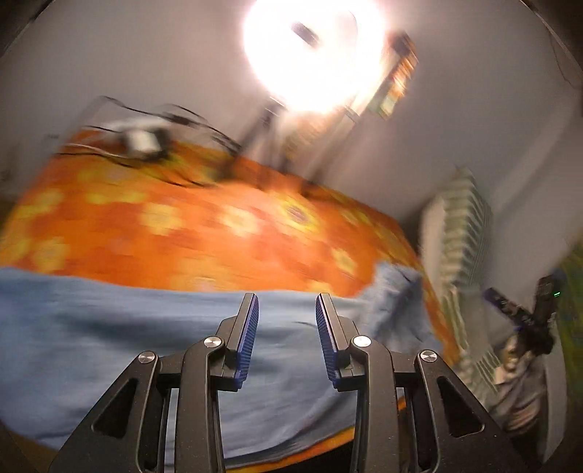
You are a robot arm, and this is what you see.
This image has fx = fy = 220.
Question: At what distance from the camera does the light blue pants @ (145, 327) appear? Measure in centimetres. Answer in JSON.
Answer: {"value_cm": 18.7}

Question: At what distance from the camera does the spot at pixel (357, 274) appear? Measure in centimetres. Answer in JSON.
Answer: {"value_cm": 41.6}

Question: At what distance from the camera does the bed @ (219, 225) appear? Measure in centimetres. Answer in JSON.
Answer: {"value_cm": 33.4}

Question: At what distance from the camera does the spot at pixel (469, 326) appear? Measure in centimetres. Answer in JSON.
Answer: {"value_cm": 53.7}

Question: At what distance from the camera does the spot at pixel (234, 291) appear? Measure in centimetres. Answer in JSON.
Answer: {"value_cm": 26.9}

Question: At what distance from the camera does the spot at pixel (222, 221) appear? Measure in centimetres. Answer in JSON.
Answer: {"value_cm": 34.2}

